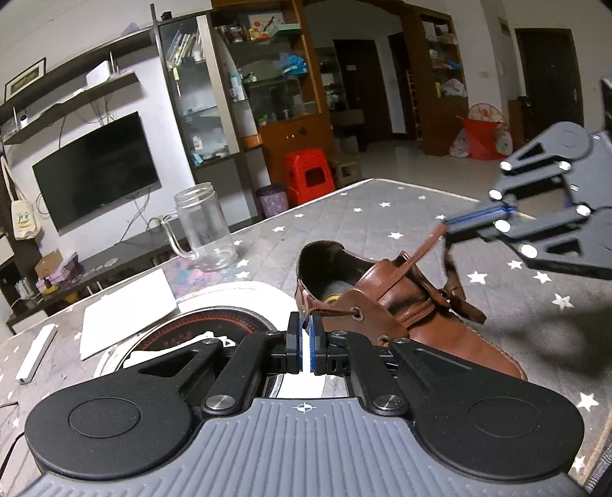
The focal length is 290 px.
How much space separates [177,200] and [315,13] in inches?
186.59

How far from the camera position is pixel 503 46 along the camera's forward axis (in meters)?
2.613

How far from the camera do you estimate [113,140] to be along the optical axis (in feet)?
5.949

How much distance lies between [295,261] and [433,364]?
398 mm

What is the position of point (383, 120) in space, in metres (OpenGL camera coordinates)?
(1.552, 2.579, -5.057)

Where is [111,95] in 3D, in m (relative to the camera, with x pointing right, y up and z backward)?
(-1.585, 1.280, -1.680)

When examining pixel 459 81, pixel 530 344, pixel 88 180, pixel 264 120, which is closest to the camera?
pixel 530 344

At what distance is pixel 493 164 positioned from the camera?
291.0 centimetres

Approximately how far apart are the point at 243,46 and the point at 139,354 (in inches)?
108.78

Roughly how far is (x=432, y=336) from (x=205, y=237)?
1.326 feet

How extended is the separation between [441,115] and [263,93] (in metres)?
2.488

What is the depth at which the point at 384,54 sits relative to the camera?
4325 mm

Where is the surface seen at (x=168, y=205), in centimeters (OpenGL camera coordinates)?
(-118.5, 40.4, -227.4)

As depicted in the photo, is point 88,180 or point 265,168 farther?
point 265,168

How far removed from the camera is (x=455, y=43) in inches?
116.63

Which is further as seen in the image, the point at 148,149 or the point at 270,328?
the point at 148,149

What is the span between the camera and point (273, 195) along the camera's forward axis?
7.335 feet

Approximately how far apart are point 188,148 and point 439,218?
187.2 centimetres

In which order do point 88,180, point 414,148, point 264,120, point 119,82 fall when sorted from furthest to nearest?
point 414,148 > point 264,120 > point 88,180 > point 119,82

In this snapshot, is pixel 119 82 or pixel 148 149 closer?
pixel 119 82

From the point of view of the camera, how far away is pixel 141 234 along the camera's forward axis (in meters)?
2.223

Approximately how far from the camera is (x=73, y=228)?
1886 mm

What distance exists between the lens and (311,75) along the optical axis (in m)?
2.417
